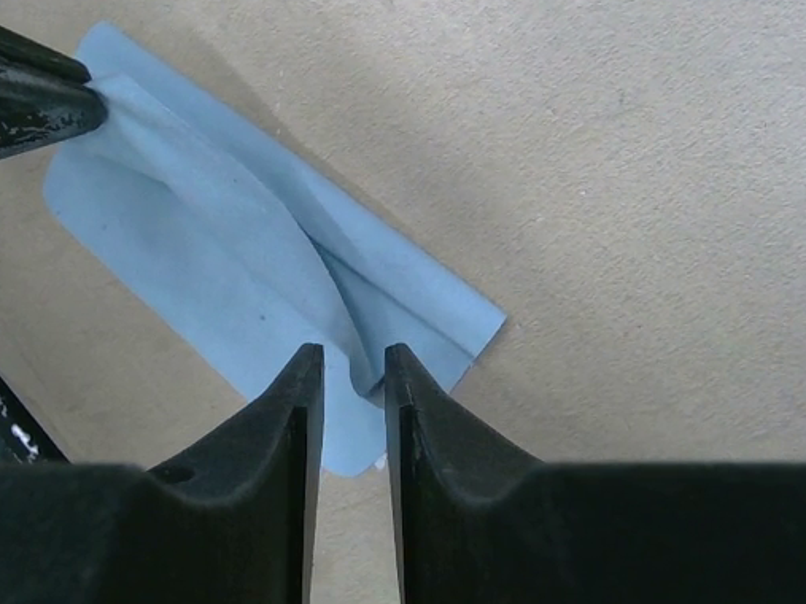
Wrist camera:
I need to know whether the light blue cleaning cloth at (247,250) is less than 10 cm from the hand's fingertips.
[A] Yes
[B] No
A
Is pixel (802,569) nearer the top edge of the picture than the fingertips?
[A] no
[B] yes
A
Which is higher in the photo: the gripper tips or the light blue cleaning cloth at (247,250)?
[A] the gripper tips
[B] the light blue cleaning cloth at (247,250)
B
